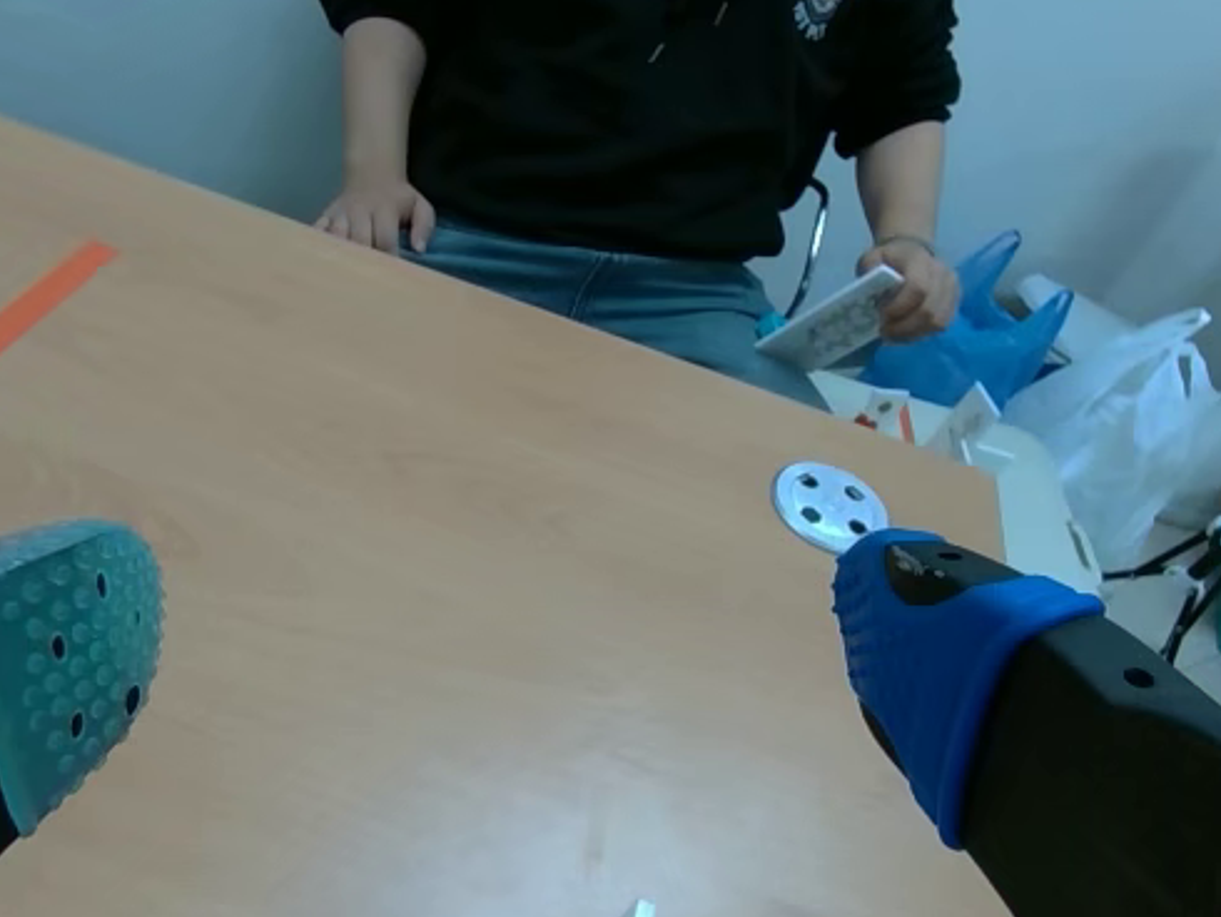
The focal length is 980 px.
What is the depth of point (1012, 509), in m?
1.552
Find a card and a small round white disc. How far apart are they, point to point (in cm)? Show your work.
Card: at (838, 327), depth ≈ 89.6 cm
Small round white disc: at (828, 507), depth ≈ 58.3 cm
Gap in the image plane ≈ 19.5 cm
Depth gap = 89.6 − 58.3 = 31.3 cm
Distance = √(gap in the image plane² + depth gap²) = √(19.5² + 31.3²) = 36.9 cm
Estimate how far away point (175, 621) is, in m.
0.423
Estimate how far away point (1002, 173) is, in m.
1.836
